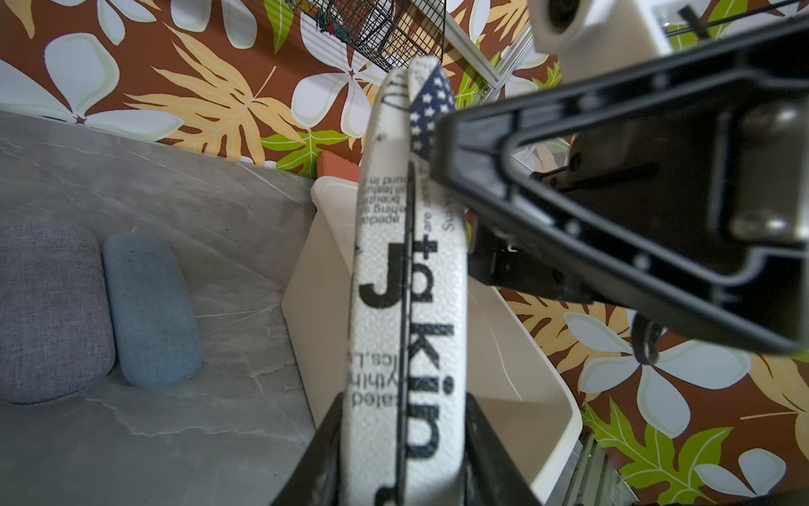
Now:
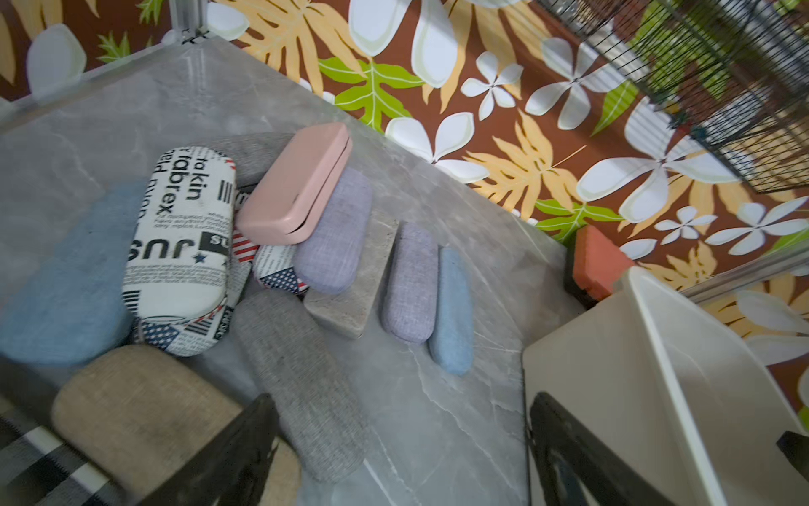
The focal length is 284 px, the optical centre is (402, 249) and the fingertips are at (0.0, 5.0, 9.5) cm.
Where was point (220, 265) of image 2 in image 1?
out of view
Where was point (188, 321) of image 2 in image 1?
out of view
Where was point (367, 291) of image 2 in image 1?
out of view
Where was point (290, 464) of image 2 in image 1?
out of view
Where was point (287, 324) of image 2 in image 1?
out of view
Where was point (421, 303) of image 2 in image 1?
[69, 332]
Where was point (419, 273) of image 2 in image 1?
[53, 292]
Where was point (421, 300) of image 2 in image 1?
[67, 328]
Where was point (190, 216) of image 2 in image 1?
out of view
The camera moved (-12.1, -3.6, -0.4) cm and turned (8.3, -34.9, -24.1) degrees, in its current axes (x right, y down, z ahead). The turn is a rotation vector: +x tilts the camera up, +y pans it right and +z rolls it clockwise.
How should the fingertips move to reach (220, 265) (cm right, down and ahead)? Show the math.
Match in image 1: out of view, so can't triangulate
Depth ≈ 21.6 cm
Right of the camera = (x − centre x) × depth / focal length = (220 − 402) × 21.6 / 284 = -13.8 cm
Down from the camera = (y − centre y) × depth / focal length = (265 − 249) × 21.6 / 284 = 1.2 cm
From the fingertips = (right, down, depth) − fingertips = (-13.8, 1.2, 21.6) − (0.0, 5.0, 9.5) = (-13.8, -3.8, 12.1) cm
If I closed now, would that point be between the fingertips? no
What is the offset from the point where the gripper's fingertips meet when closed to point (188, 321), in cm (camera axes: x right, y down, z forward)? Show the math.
Match in image 1: out of view, so can't triangulate
Depth ≈ 20.3 cm
Right of the camera ≈ -15.4 cm
Down from the camera ≈ 4.8 cm
From the fingertips = (right, down, depth) − fingertips = (-15.4, 4.8, 20.3) − (0.0, 5.0, 9.5) = (-15.4, -0.2, 10.8) cm
If I closed now, would that point be between the fingertips? no
